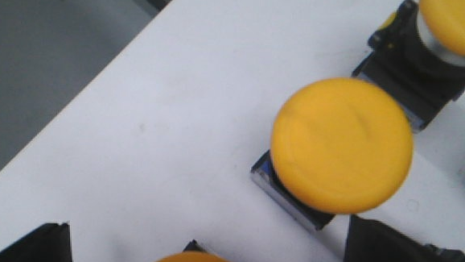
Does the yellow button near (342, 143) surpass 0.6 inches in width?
yep

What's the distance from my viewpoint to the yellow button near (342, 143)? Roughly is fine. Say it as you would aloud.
four inches

